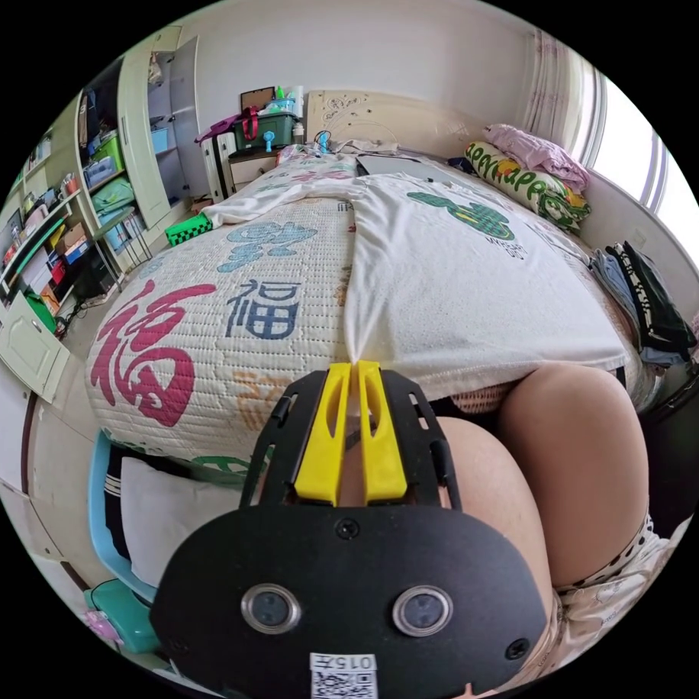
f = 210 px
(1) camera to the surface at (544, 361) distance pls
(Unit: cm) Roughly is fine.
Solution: approximately 23 cm
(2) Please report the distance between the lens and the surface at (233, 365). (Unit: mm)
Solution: approximately 227 mm
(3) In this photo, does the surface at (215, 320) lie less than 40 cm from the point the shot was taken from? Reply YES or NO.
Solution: YES
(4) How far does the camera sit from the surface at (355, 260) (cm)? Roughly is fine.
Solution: approximately 33 cm
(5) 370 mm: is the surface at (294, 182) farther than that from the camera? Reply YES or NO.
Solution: YES
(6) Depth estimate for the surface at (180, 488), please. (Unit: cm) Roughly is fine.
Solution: approximately 34 cm
